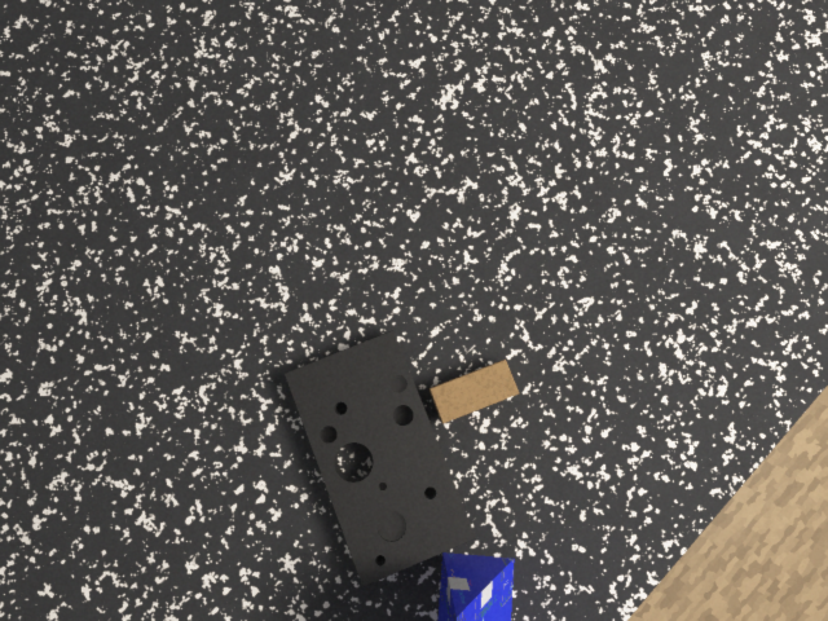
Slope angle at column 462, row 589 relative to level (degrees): 90 deg
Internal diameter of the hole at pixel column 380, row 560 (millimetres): 9 millimetres
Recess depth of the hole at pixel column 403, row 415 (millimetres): 14 millimetres
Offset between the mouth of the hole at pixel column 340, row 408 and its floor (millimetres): 16 millimetres
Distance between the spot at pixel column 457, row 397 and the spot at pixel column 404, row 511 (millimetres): 116 millimetres
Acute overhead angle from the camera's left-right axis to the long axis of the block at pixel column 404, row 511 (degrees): 68 deg
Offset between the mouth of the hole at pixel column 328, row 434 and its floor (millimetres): 11 millimetres
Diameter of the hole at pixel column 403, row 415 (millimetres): 20 millimetres
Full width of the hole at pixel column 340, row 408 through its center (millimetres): 12 millimetres
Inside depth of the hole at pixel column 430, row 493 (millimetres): 14 millimetres
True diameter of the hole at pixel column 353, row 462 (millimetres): 36 millimetres
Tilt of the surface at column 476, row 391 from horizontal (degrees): 0 deg
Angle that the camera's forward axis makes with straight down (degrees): 8 deg
